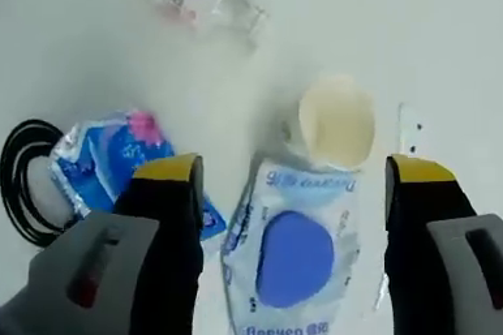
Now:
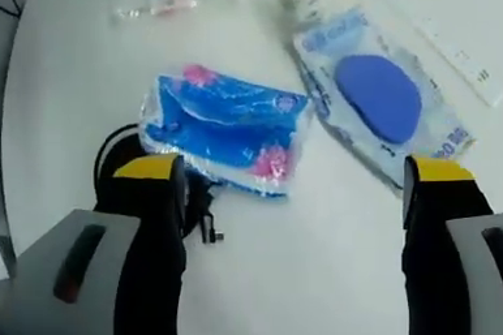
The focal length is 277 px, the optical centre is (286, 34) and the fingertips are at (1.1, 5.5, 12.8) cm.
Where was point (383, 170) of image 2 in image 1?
[234, 317]
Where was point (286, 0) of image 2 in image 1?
[286, 127]
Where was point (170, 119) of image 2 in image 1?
[84, 160]
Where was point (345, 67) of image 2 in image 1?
[287, 221]
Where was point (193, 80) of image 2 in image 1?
[133, 128]
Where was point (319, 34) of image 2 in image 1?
[293, 177]
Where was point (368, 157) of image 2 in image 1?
[232, 300]
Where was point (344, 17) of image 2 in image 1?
[333, 176]
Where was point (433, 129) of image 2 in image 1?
[305, 313]
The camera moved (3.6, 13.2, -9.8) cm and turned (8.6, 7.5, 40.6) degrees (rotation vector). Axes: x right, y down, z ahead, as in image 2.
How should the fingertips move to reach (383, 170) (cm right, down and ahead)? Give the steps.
In image 1: (234, 317)
Lens distortion: too large to triangulate
Depth: about 21.2 cm
Right of the camera: about 8.5 cm
Down from the camera: about 12.0 cm
Offset = (right, down, depth) - fingertips = (8.5, 12.0, 21.2) - (1.1, 5.5, 12.8) = (7.4, 6.5, 8.4) cm
Would the fingertips close on that exact spot? no
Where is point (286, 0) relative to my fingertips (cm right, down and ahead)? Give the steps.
In image 1: (286, 127)
Lens distortion: small
Without the rotation = (286, 127) rotated by (-8.6, -7.5, -40.6) degrees = (330, 160)
Disparity in y = 160 - 0 = 160 px
Pixels from centre = 160 - 34 = 126 px
Depth = (focal length * move down - pixels from centre * move ahead) / disparity = (277 * 13.2 - 126 * (-9.8)) / 160 = (3656.4 - (-1234.8)) / 160 = 4891.2 / 160 = 30.6 cm
Right of the camera = (x - centre x) * depth / focal length = (286 - 286) * 30.6 / 277 = 0.0 cm
Down from the camera = (y - centre y) * depth / focal length = (0 - 34) * 30.6 / 277 = -3.8 cm
Offset = (right, down, depth) - fingertips = (0.0, -3.8, 30.6) - (1.1, 5.5, 12.8) = (-1.1, -9.3, 17.8) cm
Would the fingertips close on that exact spot? no
